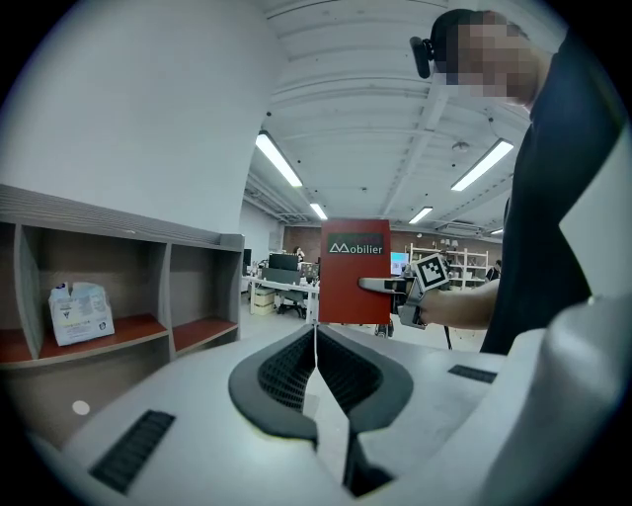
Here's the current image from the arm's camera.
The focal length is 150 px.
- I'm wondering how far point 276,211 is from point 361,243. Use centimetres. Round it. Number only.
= 456
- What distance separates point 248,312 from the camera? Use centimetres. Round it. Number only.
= 298
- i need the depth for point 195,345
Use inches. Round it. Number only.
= 12
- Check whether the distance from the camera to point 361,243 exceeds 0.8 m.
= no
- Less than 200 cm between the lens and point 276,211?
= no
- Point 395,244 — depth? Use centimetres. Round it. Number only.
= 419
